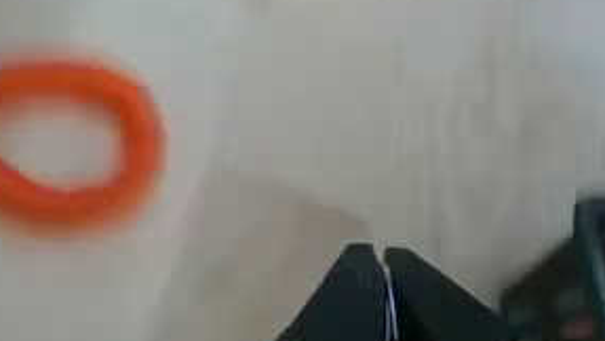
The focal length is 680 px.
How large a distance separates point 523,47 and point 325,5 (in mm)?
75

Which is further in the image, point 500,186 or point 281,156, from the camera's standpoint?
point 500,186

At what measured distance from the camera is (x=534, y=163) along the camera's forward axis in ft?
0.717

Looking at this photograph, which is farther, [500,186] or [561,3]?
[561,3]

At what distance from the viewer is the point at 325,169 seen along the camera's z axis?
0.617ft

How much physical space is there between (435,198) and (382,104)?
3.2cm

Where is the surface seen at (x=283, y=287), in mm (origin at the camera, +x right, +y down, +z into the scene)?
(-5, 29, 173)

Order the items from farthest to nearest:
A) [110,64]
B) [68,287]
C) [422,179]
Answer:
1. [422,179]
2. [110,64]
3. [68,287]

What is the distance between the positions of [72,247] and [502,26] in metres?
0.159

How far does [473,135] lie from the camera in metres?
0.212

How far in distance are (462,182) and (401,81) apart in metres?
0.036

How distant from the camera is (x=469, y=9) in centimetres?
23.0

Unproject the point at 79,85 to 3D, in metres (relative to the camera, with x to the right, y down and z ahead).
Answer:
(-0.055, -0.021, 0.168)

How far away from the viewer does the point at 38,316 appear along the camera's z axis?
0.149 m

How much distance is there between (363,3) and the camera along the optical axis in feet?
0.697

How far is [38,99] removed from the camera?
164mm

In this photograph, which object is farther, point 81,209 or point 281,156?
point 281,156

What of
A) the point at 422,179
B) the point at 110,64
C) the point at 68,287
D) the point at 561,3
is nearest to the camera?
the point at 68,287

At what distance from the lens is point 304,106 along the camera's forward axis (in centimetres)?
19.2

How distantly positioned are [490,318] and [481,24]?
16.9 cm

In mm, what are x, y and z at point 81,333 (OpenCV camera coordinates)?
(-49, 36, 151)

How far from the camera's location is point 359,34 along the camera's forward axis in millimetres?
208

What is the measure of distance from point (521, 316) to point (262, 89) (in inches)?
3.63
